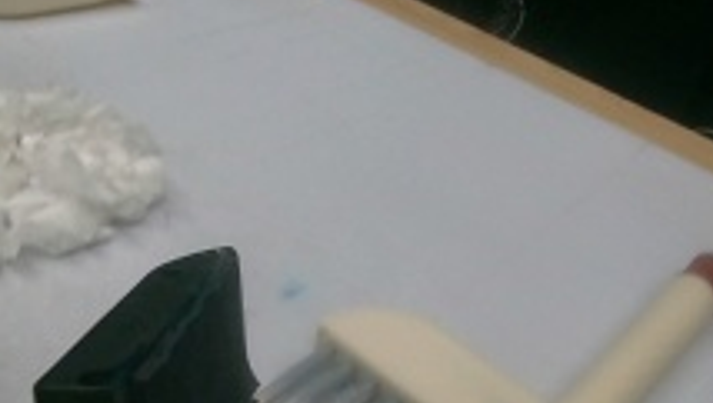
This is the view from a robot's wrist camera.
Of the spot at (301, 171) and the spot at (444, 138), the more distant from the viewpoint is the spot at (444, 138).
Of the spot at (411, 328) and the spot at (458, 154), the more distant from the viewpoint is the spot at (458, 154).
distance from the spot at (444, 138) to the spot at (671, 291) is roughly 15 cm
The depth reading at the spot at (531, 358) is 27 cm.
